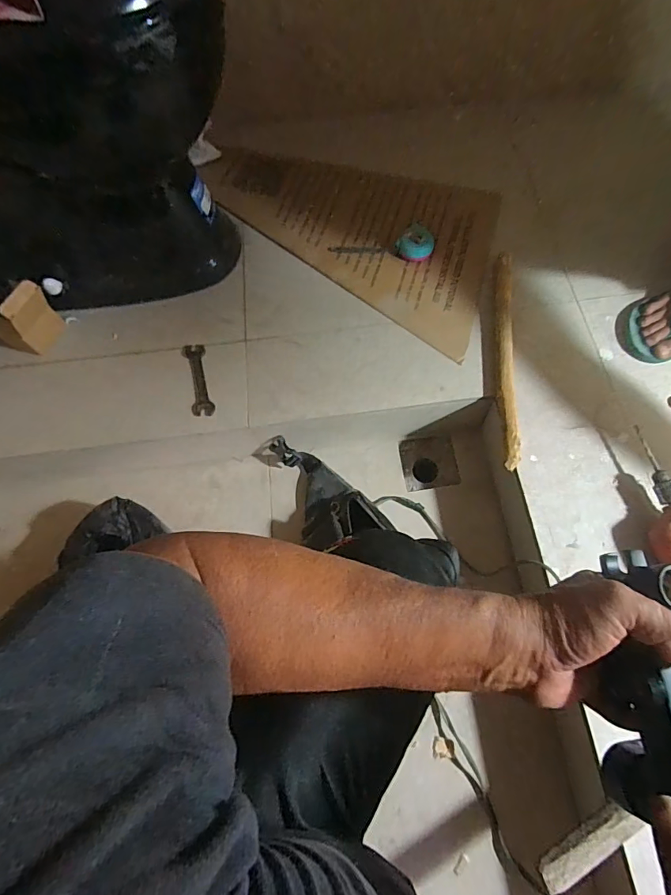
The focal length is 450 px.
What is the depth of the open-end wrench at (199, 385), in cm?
75.1
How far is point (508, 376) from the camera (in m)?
0.734
